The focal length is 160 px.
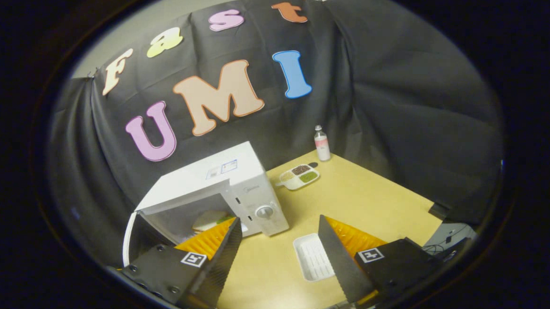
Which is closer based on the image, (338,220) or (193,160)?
(338,220)

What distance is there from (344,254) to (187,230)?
0.56 metres

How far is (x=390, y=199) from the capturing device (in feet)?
1.12

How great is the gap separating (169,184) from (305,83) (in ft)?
2.54

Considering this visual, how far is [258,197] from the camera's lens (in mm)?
324

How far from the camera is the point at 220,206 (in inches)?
20.97

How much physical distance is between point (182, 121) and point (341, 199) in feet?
2.42

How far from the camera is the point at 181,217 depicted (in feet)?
1.51

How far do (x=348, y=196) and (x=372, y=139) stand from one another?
1.904 feet

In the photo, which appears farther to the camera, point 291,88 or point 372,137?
point 372,137

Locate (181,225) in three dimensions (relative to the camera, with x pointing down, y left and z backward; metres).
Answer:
(0.302, 0.355, -0.431)

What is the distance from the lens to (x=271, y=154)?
76.3cm

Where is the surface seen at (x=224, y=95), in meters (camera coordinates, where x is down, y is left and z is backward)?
(-0.296, 0.224, -0.589)

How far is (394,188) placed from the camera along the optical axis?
0.37 m

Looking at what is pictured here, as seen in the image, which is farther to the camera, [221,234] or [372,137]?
[372,137]

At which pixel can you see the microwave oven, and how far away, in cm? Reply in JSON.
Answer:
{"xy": [220, 191], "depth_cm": 32.7}

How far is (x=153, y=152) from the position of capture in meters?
0.58

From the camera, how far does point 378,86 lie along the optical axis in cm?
60.5
